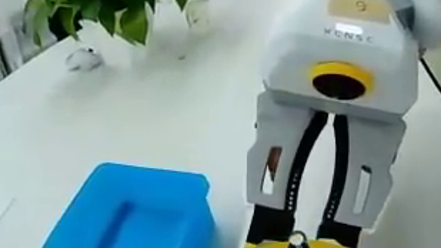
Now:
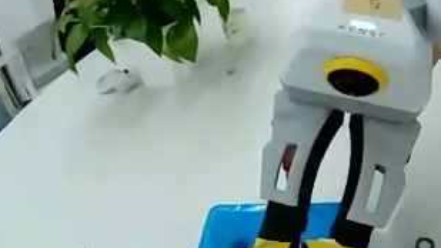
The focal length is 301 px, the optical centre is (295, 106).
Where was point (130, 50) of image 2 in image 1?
[90, 30]
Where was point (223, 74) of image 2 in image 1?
[174, 59]
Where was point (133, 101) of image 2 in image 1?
[94, 79]
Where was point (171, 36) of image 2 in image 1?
[124, 19]
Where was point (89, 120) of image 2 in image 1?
[51, 93]
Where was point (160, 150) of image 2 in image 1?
[97, 122]
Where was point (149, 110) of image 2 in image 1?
[101, 87]
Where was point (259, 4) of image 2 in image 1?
[236, 0]
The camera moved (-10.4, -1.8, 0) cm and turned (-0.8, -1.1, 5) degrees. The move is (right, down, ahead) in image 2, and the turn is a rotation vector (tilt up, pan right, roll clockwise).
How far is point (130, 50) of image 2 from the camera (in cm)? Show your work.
In image 1: (90, 30)
Lens distortion: too large to triangulate
Depth ~ 54.4 cm
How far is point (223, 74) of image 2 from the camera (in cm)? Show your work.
In image 1: (174, 59)
Lens distortion: too large to triangulate
Depth ~ 59.4 cm
